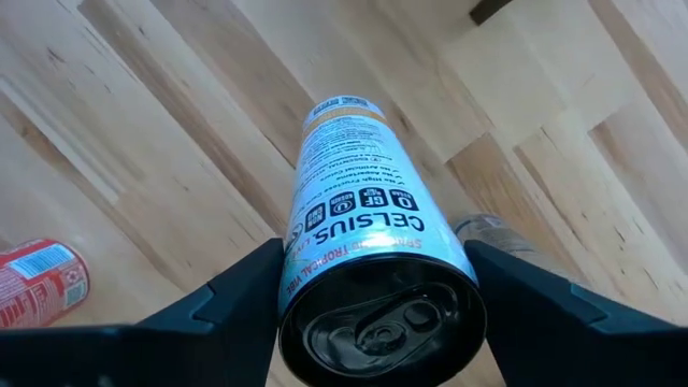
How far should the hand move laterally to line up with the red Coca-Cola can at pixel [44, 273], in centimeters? The left-right offset of the red Coca-Cola can at pixel [44, 273] with respect to the end effector is 23.0 cm to the left.
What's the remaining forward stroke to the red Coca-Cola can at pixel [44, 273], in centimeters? For the fingertips to be even with the red Coca-Cola can at pixel [44, 273], the arm must advance 11.6 cm.
